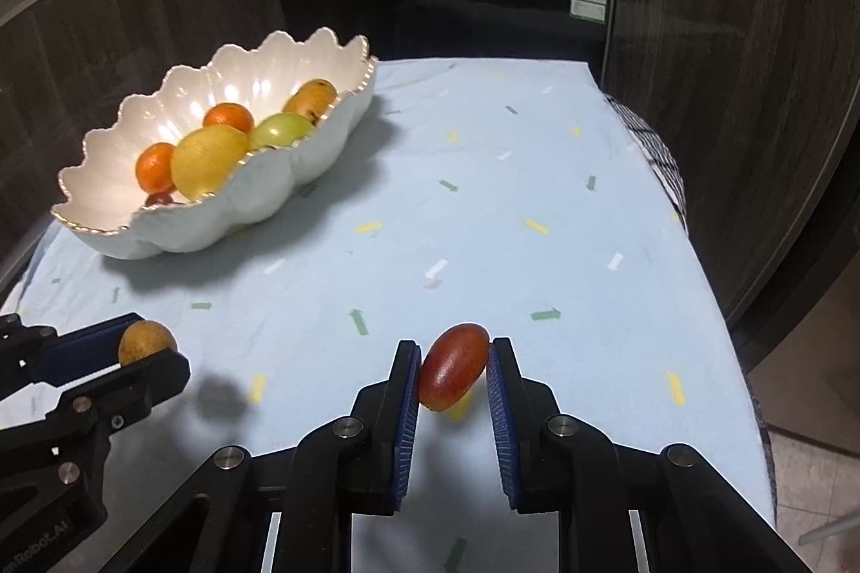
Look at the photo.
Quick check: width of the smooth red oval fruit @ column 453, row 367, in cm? The smooth red oval fruit @ column 453, row 367: about 1.7 centimeters.
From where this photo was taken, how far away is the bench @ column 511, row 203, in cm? 23.8 centimeters or so.
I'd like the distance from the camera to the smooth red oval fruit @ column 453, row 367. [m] 0.111 meters or so.
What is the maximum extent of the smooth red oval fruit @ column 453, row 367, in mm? Looks like 30 millimeters.
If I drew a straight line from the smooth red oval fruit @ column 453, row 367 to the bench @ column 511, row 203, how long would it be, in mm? Straight line: 145 millimeters.
